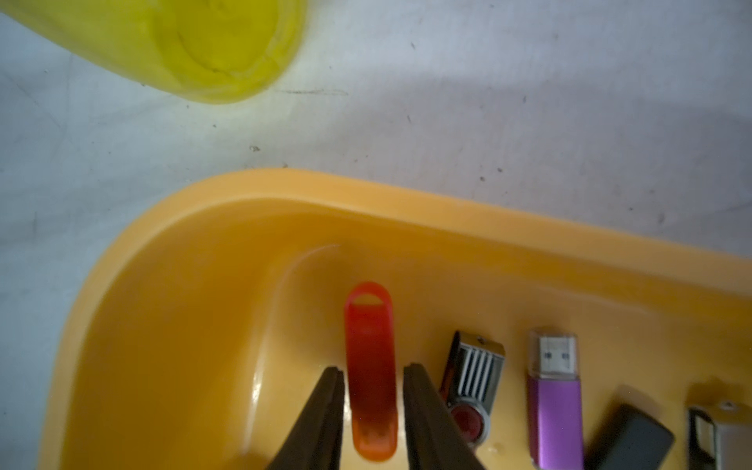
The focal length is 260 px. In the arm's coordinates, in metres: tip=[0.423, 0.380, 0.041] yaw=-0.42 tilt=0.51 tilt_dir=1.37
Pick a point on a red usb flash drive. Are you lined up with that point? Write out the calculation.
Red usb flash drive: at (368, 325)
Going straight down, the gripper lands at: (373, 380)
Error right in the image: about -0.001 m
Error up in the image: about 0.020 m
Image right, in the arm's axes = (cos(yaw), sin(yaw)) = (cos(-0.42), sin(-0.42)) = (0.913, -0.408)
Image up, in the arm's axes = (-sin(yaw), cos(yaw)) = (0.408, 0.913)
Move = error right * image right + error up * image up = -0.001 * (0.913, -0.408) + 0.020 * (0.408, 0.913) = (0.007, 0.019) m
Goal = tip + move = (0.423, 0.380) + (0.007, 0.019) = (0.430, 0.399) m
Distance to move = sqrt(0.007^2 + 0.019^2) = 0.02025 m
Lined up (within 0.02 m)? 0.02025 >= 0.02, so no
